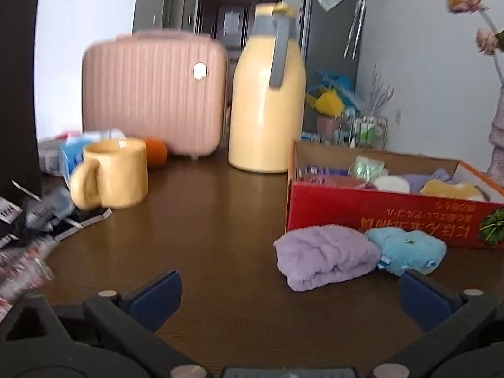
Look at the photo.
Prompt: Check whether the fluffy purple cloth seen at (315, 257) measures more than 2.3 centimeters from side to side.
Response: yep

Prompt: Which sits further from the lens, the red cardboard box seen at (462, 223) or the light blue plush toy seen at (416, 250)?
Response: Probably the red cardboard box.

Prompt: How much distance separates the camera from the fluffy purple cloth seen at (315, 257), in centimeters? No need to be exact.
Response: Depth: 31 centimeters.

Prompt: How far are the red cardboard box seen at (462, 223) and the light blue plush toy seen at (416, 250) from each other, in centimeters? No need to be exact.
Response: ~12 centimeters

